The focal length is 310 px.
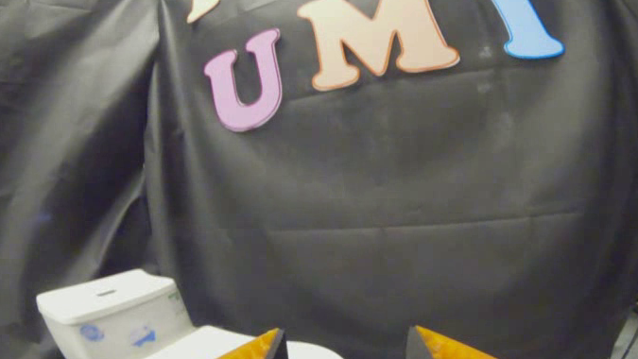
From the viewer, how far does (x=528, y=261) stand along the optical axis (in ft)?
1.79

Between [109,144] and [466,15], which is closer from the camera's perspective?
[466,15]

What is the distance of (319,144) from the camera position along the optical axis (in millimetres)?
753

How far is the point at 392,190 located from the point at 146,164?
810mm

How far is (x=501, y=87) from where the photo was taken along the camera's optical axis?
585 millimetres

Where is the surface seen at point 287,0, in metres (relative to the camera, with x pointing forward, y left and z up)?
(0.790, 0.115, 0.644)

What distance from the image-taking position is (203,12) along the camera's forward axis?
3.101 ft

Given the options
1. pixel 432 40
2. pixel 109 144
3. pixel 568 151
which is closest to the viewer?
pixel 568 151

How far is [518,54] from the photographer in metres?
0.56

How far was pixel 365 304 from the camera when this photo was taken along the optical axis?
2.267 ft

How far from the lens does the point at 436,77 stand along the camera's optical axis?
2.115ft

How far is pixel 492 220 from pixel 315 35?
0.71 meters

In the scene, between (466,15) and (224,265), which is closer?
(466,15)

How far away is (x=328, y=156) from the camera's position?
0.74 meters

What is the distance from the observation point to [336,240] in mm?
724

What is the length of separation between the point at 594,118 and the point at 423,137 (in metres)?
0.45

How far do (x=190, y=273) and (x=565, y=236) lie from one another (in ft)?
3.56

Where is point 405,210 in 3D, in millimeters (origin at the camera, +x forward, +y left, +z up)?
(662, -192, -78)

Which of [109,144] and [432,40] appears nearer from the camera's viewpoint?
[432,40]

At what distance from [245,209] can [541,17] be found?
103.7cm

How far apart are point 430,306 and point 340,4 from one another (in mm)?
947

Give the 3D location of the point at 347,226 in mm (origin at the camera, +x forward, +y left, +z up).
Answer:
(714, -66, -127)

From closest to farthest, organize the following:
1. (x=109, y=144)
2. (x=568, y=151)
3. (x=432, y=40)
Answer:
1. (x=568, y=151)
2. (x=432, y=40)
3. (x=109, y=144)
